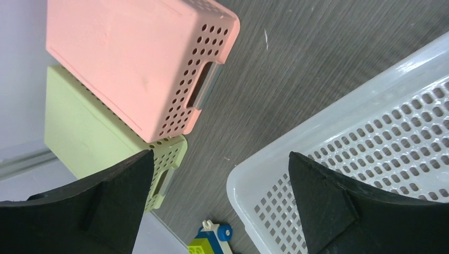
For alignment with the white basket at (376, 137), what lateral step should the arm take?

0.174 metres to the right

Current distance from fingertips to the pink basket at (144, 48)?

0.201 metres

From this vantage point, how far off is the white basket at (376, 137)?

0.255 metres

